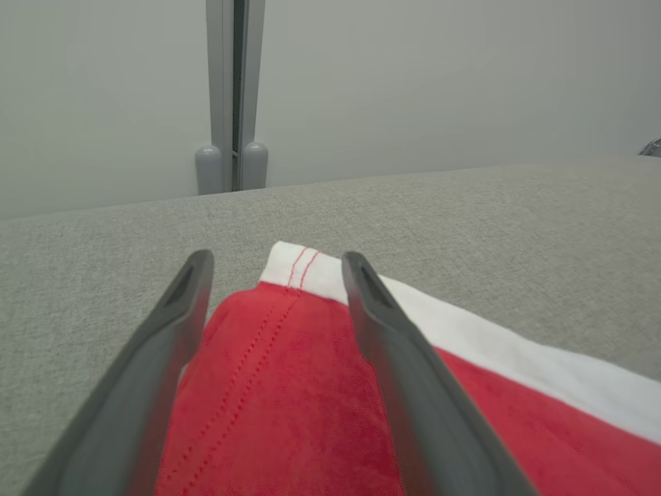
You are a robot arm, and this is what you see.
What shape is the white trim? It is a long, narrow strip.
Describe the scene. Two dark grey gripper fingers reach over a red cloth with a white edge and red stitching. The cloth lies on a grey, fabric-like surface. Behind it are pale grey panels with upright grey bars between them.
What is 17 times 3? 51
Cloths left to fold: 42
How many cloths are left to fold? There are 42 cloths left to fold.
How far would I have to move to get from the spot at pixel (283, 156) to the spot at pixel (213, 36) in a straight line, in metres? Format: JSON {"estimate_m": 0.197}
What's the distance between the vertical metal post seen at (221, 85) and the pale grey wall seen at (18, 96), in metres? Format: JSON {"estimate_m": 0.227}
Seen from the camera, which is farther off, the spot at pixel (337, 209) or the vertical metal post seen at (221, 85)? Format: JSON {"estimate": "vertical metal post seen at (221, 85)"}
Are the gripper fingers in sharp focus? No, they're blurry.
